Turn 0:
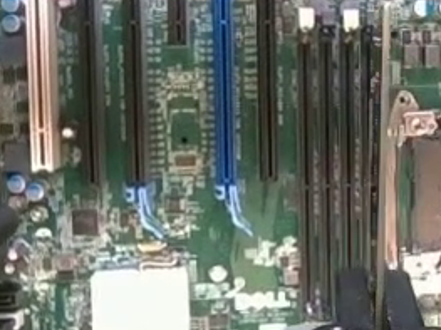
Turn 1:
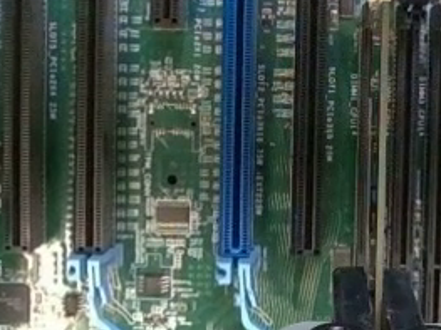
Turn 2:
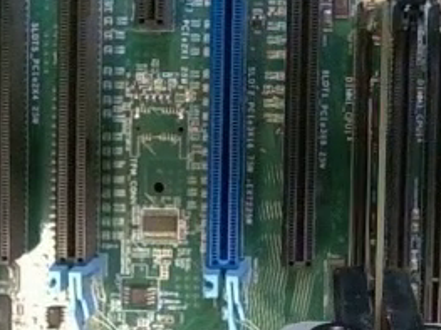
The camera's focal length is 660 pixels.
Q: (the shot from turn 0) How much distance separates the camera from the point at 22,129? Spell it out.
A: Three hundred seventeen millimetres.
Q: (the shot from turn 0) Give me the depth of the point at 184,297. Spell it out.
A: Three hundred twenty-four millimetres.
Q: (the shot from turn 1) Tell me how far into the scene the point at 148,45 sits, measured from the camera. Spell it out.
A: One hundred ninety-four millimetres.
